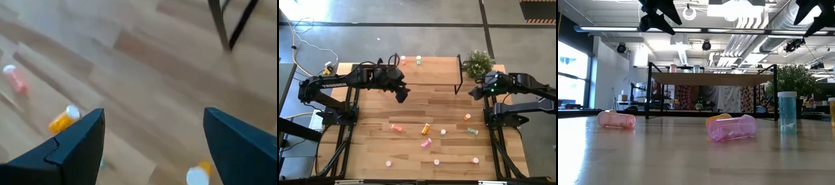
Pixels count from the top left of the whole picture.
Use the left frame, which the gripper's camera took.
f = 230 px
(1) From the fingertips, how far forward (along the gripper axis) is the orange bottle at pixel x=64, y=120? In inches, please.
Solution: 10.9 inches
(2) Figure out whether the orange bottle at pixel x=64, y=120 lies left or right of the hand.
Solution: Left
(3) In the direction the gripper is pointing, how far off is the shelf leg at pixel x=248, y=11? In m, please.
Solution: 0.256 meters
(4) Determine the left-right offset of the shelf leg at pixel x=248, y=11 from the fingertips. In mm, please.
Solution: 156 millimeters right
